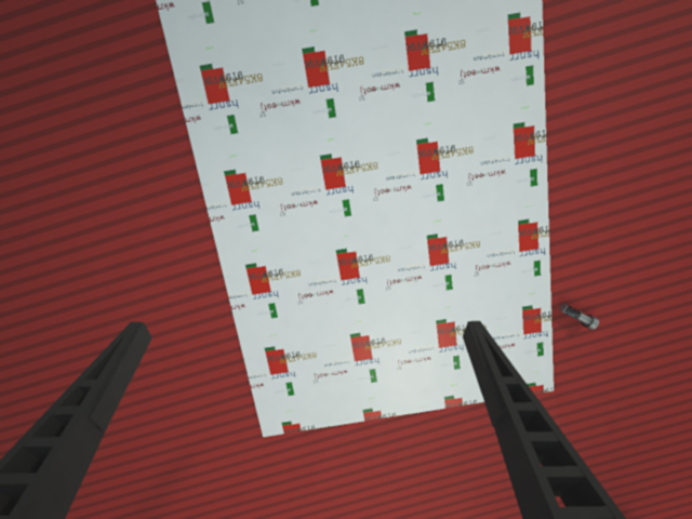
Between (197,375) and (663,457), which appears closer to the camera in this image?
(197,375)

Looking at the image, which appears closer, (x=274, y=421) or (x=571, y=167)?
(x=571, y=167)

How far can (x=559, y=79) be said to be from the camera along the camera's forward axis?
0.204m

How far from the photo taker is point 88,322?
22.8 centimetres

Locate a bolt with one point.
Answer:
(580, 316)

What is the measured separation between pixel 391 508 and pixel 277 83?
30.9 cm

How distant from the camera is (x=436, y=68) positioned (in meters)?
0.201

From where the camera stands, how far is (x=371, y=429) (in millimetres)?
252

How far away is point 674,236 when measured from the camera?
0.743 feet

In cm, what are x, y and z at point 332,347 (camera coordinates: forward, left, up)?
(23.7, 0.9, -6.0)

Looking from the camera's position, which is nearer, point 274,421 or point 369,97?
point 369,97

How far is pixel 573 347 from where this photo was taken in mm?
242

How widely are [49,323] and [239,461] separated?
0.521ft

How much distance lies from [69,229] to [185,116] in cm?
10.1

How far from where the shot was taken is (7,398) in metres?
0.238

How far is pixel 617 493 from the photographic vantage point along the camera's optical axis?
0.887ft

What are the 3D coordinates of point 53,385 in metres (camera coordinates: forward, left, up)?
(0.237, 0.199, -0.086)

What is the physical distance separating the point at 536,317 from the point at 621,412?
4.08 inches
